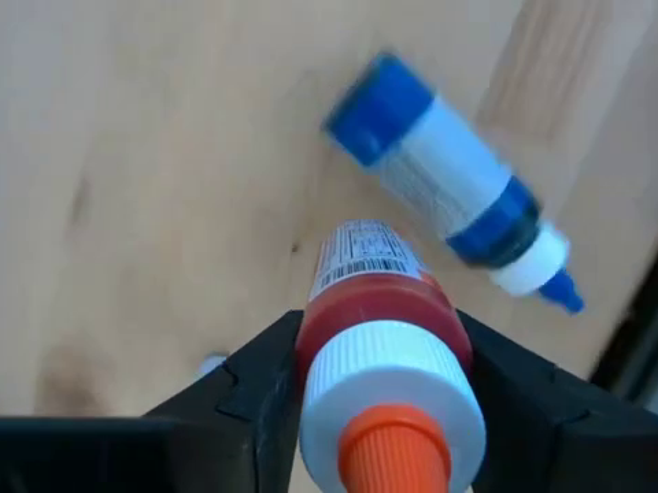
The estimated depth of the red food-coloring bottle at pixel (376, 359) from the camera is 6 centimetres.
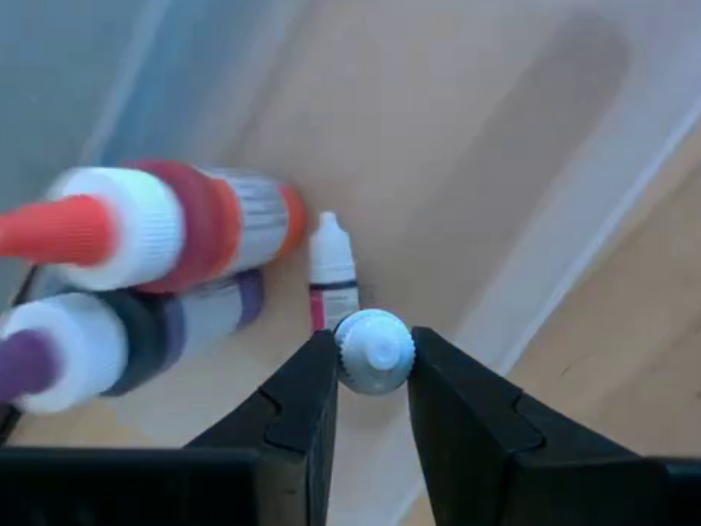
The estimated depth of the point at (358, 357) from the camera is 9 centimetres.
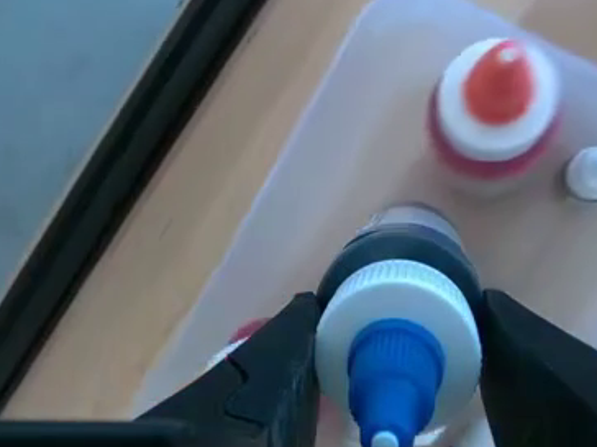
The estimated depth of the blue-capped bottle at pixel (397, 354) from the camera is 8 centimetres.
